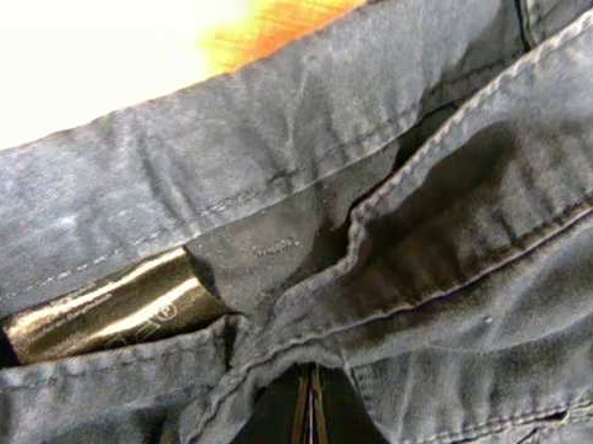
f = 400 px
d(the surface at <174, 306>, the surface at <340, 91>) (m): 0.076
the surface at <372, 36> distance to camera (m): 0.112
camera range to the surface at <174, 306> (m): 0.112
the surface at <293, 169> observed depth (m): 0.115
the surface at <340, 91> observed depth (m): 0.113
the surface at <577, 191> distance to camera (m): 0.122
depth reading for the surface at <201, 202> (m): 0.112
